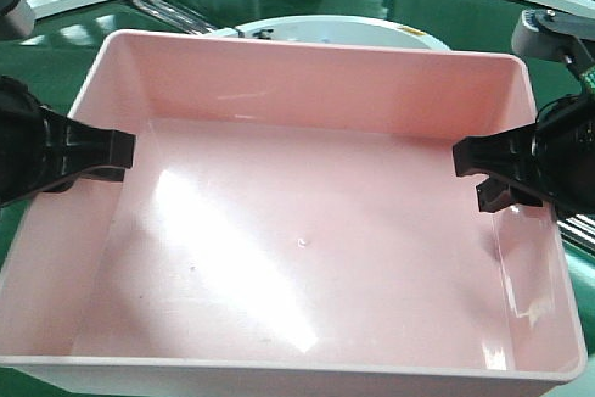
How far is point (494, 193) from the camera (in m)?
0.433
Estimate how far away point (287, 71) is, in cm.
48.0
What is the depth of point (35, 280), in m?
0.358
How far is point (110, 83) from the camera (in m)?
0.448
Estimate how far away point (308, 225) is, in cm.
47.0
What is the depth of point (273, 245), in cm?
45.7
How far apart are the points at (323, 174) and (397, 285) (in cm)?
11.3
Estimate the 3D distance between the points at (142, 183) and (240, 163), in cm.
8.0
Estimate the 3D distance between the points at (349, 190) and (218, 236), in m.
0.111
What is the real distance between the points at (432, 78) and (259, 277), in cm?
20.4
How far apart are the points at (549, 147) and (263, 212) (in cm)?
22.6
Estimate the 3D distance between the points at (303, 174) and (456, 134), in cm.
13.9
